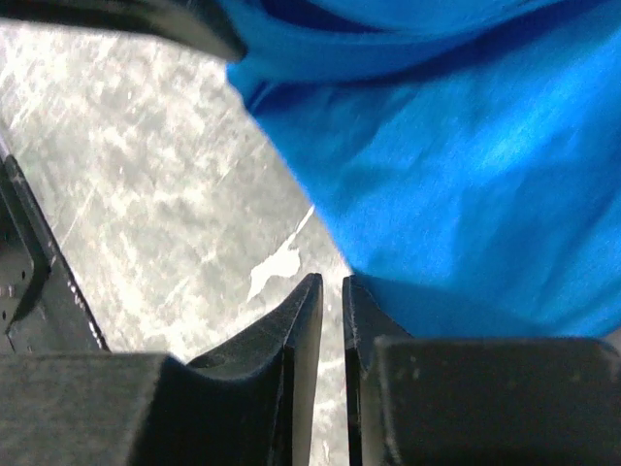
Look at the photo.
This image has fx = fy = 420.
the spot at pixel (27, 320) or the spot at pixel (273, 448) nearer to camera
spot at pixel (273, 448)
If I'm looking through this camera, how far away is the spot at pixel (141, 336)? In cm, please. Just the number.
24.0
Judging from the image, how far is the spot at pixel (27, 320) from the spot at pixel (529, 68)? In cm, please. Just the number.
34.9
How far off is the spot at pixel (238, 73) from the spot at pixel (436, 171)? In cm, please. Just the number.
9.5
distance camera the spot at pixel (238, 73)
In cm, please. Just the number.
17.9
Judging from the image, how far is the spot at pixel (349, 218) from the spot at pixel (273, 448)? In cm, please. Just the number.
10.4
Would you say the spot at pixel (529, 68) or the spot at pixel (349, 218) is farther from the camera?
spot at pixel (349, 218)
How far from the camera would you say the spot at pixel (436, 171) is? In cm, please. Just the number.
14.0
